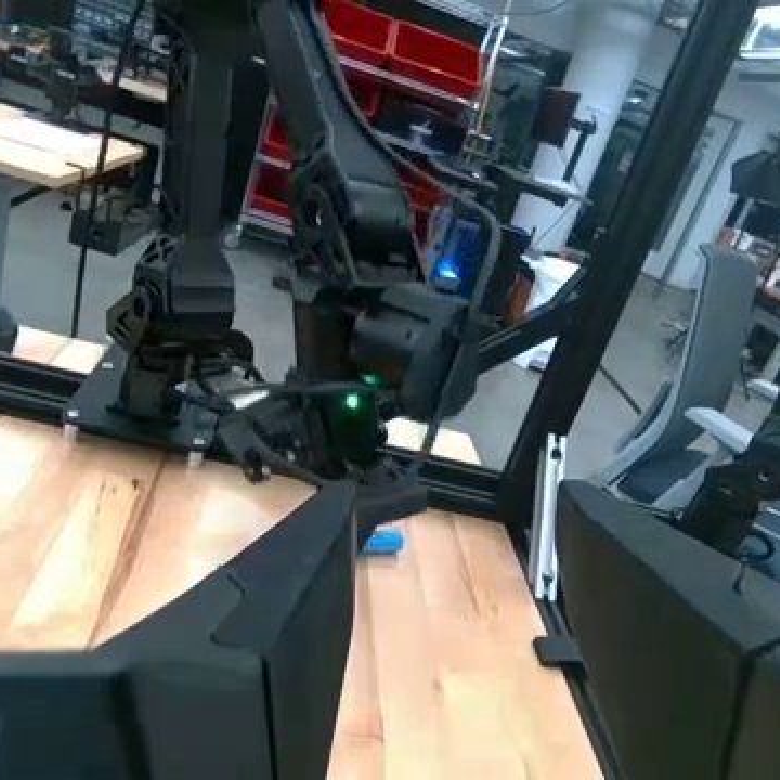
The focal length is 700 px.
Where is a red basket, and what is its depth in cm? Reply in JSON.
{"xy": [432, 57], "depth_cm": 451.3}
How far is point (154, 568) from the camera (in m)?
0.498
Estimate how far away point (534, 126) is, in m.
4.175
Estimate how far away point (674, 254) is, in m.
5.207
